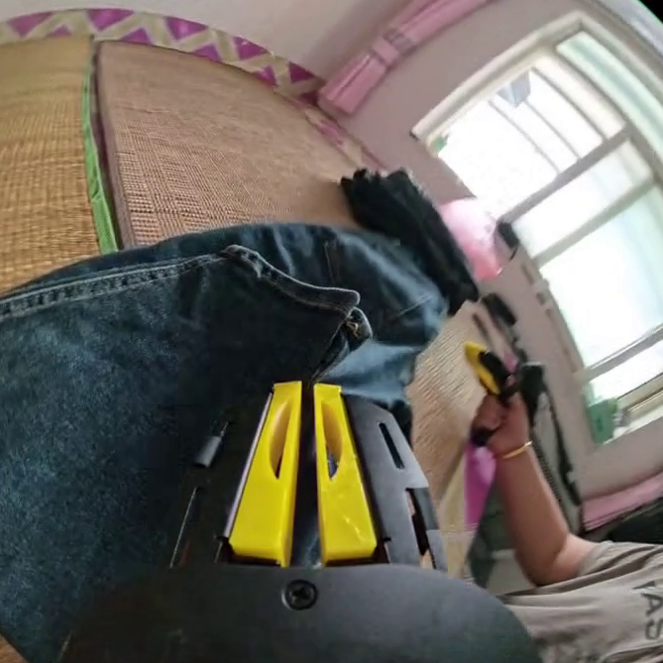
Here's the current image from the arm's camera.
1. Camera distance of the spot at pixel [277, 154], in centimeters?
~85.0 centimeters
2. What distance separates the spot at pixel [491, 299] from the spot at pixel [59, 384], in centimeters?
~232.2 centimeters
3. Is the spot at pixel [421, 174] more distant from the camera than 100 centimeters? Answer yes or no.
yes
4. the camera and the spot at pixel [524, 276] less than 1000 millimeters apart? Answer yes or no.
no
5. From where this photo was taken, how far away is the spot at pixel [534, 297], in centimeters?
~196.8 centimeters
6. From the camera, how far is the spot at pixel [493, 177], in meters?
~2.143 meters
